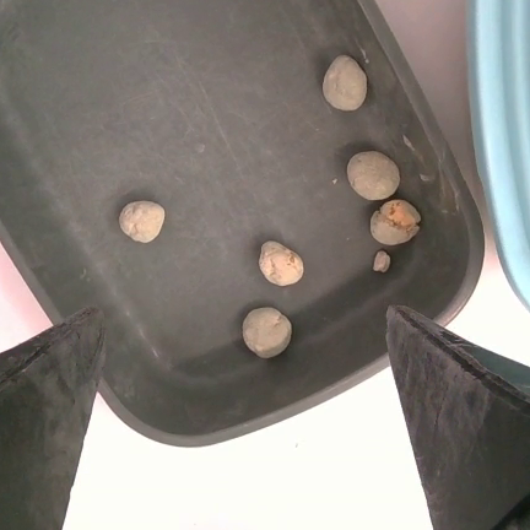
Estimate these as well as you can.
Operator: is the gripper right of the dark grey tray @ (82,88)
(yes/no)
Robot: Yes
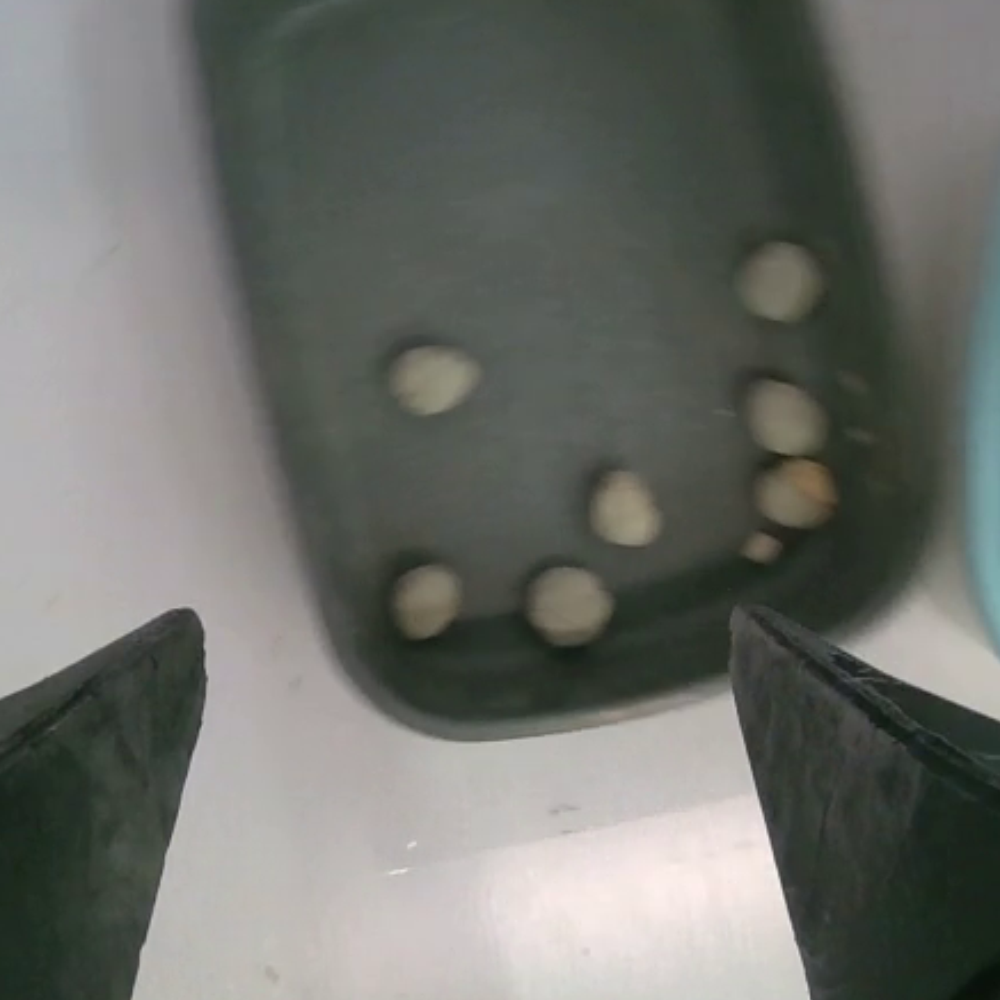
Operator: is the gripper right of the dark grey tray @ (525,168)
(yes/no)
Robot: No
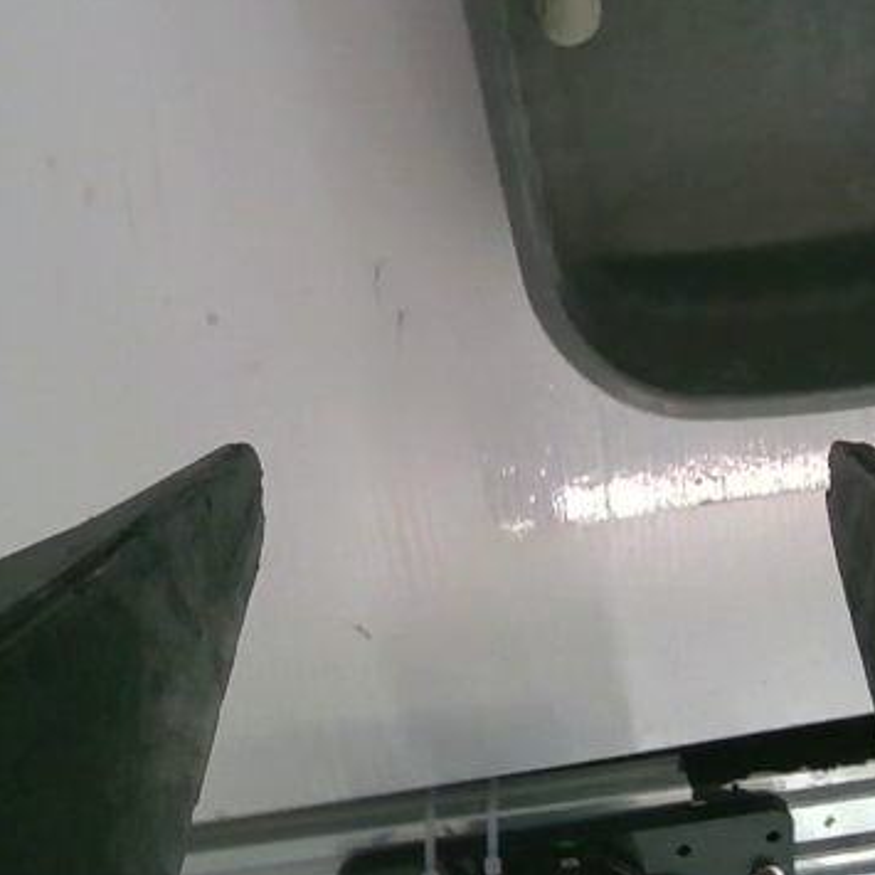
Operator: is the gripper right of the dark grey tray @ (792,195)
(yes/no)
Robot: No
